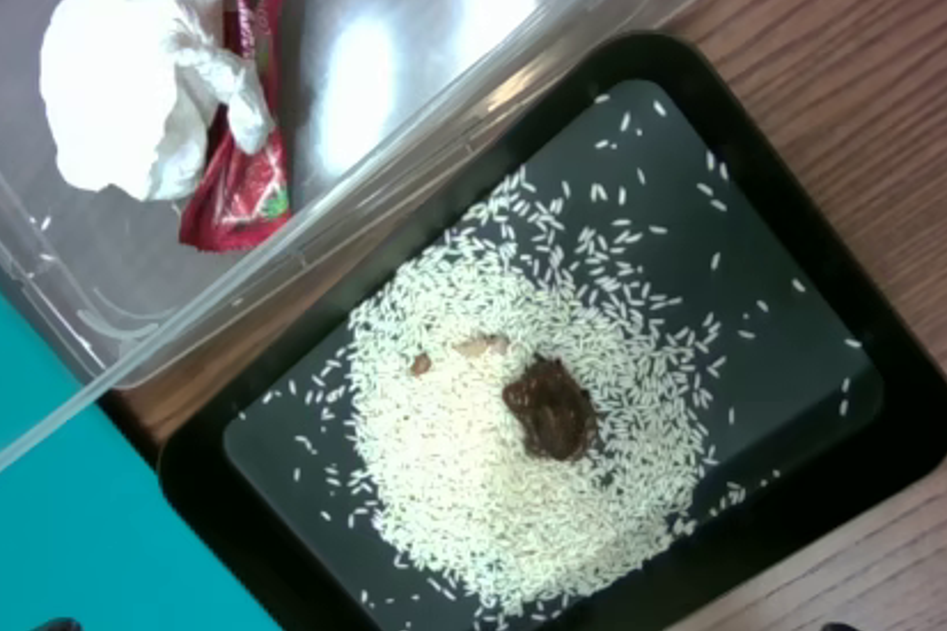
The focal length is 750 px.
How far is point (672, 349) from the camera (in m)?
0.303
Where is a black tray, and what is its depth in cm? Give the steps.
Pixel: (847, 404)
Edge pixels: (396, 235), (713, 597)
Size in pixels = sqrt((713 - 396)^2 + (597 - 235)^2) = 481 px
Actual size ≈ 19.5 cm
Depth = focal length * actual size / size in pixels = 750 * 19.5 / 481 = 30.4 cm
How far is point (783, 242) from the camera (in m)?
0.284
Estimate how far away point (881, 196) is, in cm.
27.6
